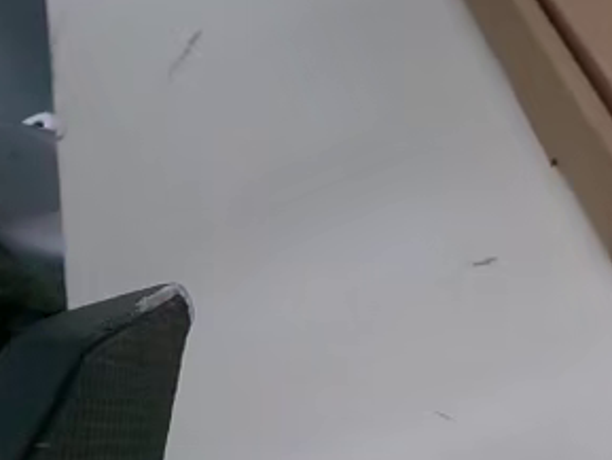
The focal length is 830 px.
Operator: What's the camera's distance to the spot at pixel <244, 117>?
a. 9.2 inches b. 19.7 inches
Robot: a
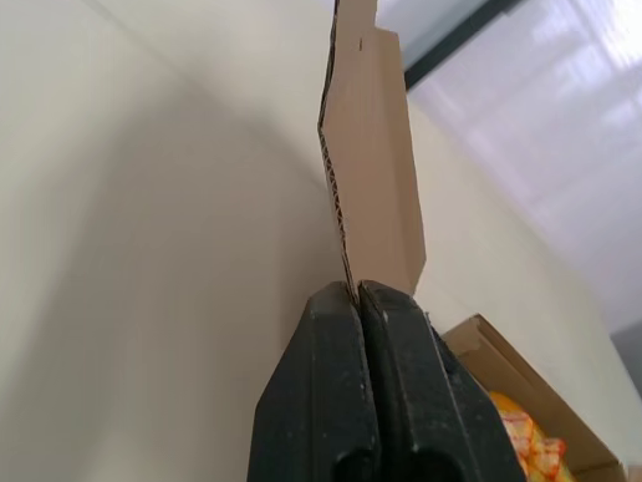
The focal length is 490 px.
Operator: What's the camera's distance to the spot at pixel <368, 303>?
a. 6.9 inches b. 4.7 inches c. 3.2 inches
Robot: c
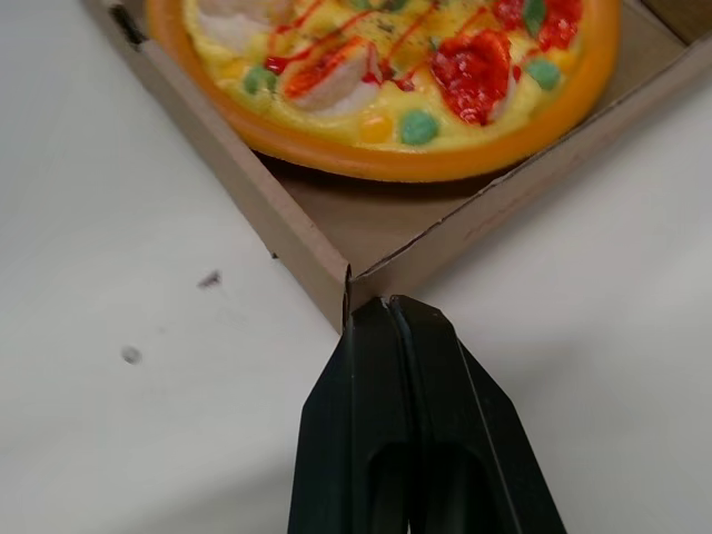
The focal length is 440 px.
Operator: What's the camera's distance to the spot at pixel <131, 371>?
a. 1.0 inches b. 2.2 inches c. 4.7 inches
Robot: c
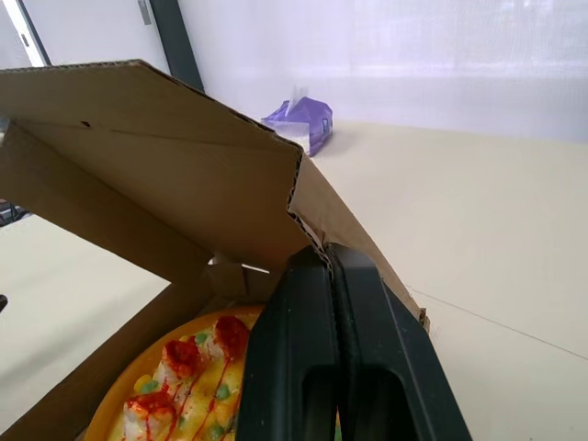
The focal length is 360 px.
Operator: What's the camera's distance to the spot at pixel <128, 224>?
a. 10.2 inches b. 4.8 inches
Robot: a
